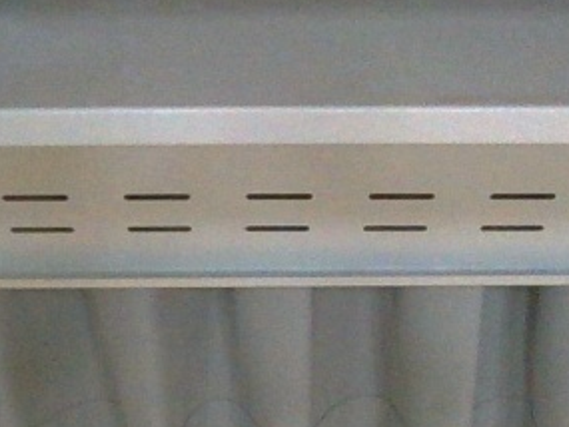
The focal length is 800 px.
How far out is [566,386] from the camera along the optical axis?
0.724 metres

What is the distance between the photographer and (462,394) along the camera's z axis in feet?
2.364

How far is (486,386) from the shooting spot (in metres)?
0.783

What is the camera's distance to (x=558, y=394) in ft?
2.382

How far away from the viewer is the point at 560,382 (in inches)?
28.70

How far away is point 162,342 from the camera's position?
70.3 centimetres

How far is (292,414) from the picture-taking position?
2.388 ft

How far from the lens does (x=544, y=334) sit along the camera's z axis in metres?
0.736

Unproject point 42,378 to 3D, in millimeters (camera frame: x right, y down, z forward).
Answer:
(-234, 159, 741)

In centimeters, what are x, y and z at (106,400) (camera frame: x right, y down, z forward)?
(-17.7, 18.6, 77.0)

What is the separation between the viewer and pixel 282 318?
2.289ft
